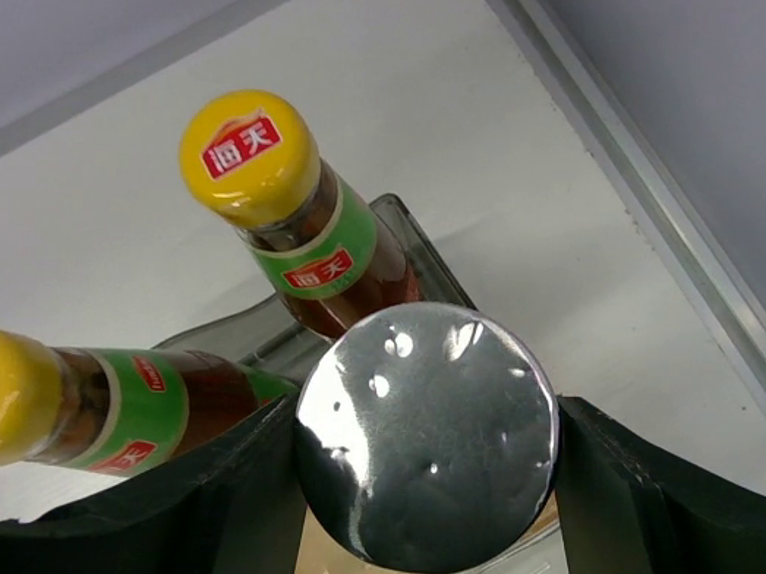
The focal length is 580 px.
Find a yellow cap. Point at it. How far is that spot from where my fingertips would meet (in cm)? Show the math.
Where the fingertips would meet: at (430, 408), depth ≈ 14.9 cm
Yellow cap: at (248, 154), depth ≈ 13.5 cm
Ahead = object depth - fingertip depth = 13.5 - 14.9 = -1.4 cm
Right of the fingertips ≈ -4.3 cm
Down from the fingertips ≈ -6.1 cm
Straight-line distance = √(ahead² + right² + down²) = √((-1.4)² + (-4.3)² + (-6.1)²) = 7.6 cm
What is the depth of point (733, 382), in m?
0.296
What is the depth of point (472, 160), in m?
0.336
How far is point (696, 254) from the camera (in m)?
0.326
